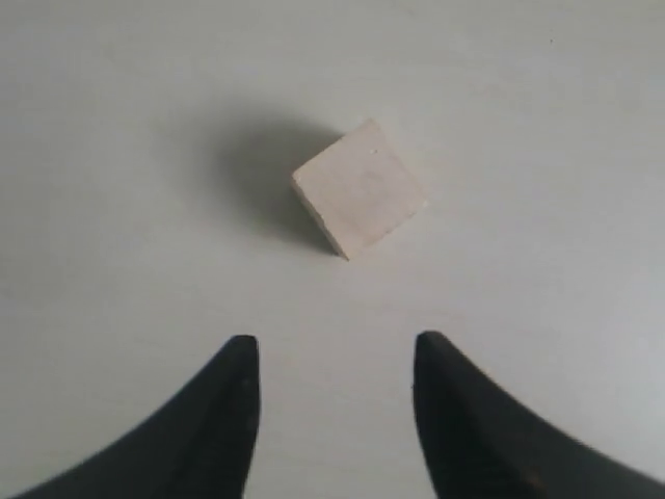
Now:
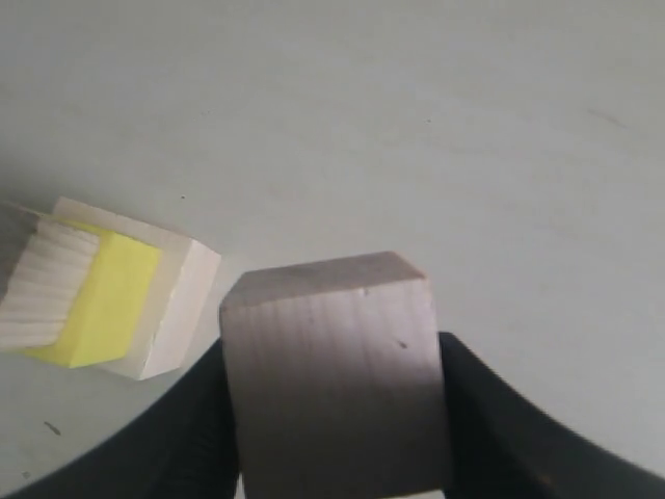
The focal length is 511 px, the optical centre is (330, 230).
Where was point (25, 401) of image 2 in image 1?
out of view
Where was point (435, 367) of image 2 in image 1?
moved
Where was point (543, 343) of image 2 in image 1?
[151, 314]
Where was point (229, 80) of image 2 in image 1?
out of view
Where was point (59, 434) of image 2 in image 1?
out of view
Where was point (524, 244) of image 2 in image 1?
[107, 166]
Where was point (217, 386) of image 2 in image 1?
on the gripper
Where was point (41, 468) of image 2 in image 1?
out of view
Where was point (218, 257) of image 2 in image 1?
out of view
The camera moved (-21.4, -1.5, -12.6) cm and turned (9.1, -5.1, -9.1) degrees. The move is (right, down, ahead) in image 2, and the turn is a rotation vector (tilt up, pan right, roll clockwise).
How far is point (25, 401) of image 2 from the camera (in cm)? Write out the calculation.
Match in image 1: out of view, so can't triangulate
Depth ≈ 34.9 cm
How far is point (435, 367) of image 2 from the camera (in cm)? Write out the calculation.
Match in image 1: it moved, so can't triangulate
Depth ≈ 9.6 cm
